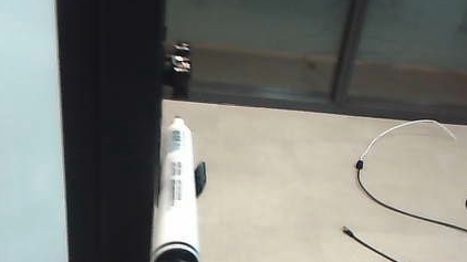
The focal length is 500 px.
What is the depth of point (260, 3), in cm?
216.6
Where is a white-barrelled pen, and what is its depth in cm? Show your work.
Pixel: (177, 211)
Opposite edges: (157, 202), (197, 206)
Size in the image = √((197 - 157)² + (206 - 202)²) = 40 px
True size ≈ 1.5 cm
Depth = focal length × true size / size in the image = 500 × 1.5 / 40 = 18.8 cm
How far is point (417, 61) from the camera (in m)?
2.431
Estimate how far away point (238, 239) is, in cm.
153.1
